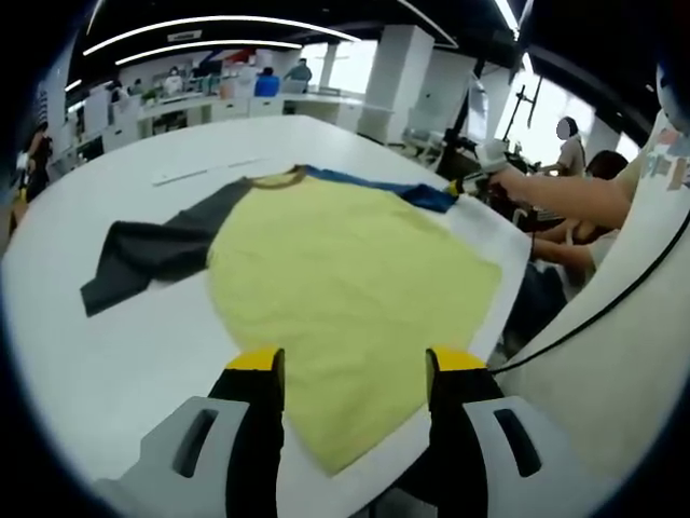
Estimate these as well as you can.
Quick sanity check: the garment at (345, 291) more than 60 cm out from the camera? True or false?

False

